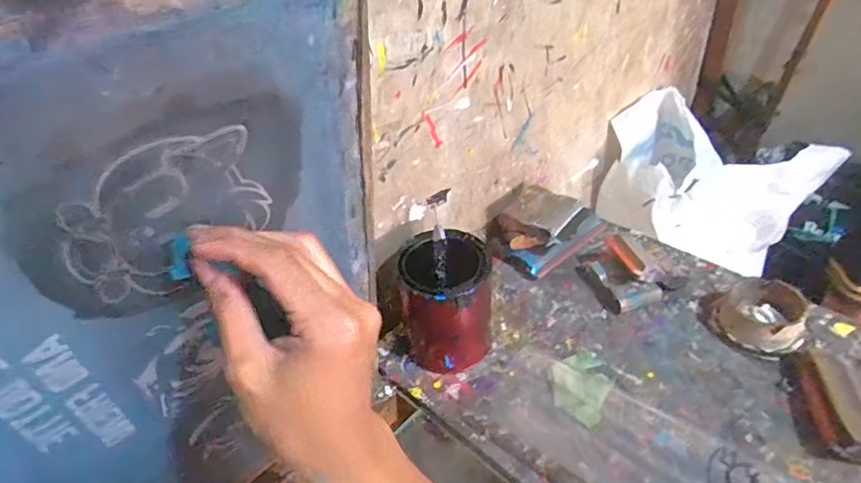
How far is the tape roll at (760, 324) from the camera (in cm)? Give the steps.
Endpoints: (697, 316), (807, 316)
Actual size ≈ 13.4 cm
Size in the image = 807 - 697 = 110 px
Focal length ≈ 530 px
Depth = focal length * actual size / size in the image = 530 * 13.4 / 110 = 64.6 cm
